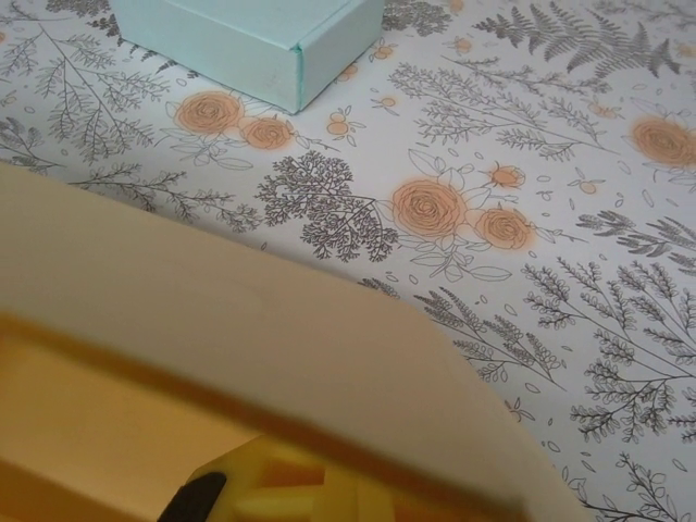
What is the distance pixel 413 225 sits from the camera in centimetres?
22.4

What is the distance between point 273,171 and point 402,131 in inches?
3.34

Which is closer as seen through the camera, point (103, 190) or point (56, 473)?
point (56, 473)

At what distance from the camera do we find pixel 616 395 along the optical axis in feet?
0.595

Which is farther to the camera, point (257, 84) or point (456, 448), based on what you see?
point (257, 84)

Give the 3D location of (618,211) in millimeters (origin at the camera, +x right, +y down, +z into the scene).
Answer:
(151, -28, 238)

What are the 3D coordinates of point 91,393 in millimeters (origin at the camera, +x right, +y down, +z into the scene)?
(-98, 50, 158)

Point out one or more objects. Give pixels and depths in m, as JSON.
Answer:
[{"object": "closed teal box", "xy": [249, 38], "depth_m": 0.238}]

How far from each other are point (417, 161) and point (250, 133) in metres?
0.101

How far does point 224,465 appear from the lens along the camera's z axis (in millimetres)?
65

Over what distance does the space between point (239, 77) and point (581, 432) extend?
0.263 m

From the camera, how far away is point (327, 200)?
230 millimetres

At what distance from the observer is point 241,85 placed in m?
0.267

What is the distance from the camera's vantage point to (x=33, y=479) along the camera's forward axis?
145 mm

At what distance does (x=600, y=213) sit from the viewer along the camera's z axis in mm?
236

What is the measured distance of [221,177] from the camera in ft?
0.769

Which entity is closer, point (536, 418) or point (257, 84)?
point (536, 418)

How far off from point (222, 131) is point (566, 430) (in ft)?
0.774
